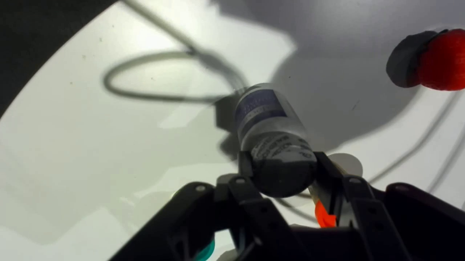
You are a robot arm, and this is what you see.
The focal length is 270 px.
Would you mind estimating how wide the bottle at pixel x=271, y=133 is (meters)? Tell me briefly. The estimated width of the bottle at pixel x=271, y=133 is 0.04 m.
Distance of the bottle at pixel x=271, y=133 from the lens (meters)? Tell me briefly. The camera is separated from the bottle at pixel x=271, y=133 by 0.16 m.
